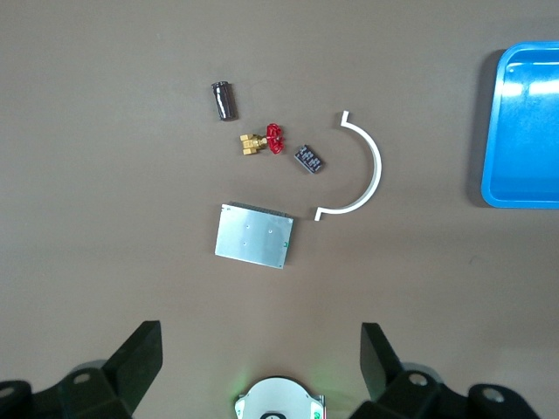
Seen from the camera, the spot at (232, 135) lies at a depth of 616 millimetres.
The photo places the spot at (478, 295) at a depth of 650 millimetres.
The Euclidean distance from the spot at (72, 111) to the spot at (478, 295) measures 847 millimetres.
